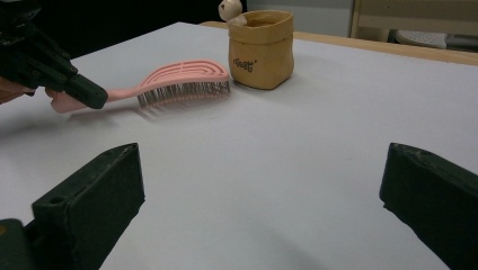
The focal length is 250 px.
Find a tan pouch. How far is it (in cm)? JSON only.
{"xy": [260, 51], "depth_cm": 27.5}
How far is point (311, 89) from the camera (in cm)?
29.2
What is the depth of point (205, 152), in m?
0.228
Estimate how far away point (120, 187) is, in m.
0.074
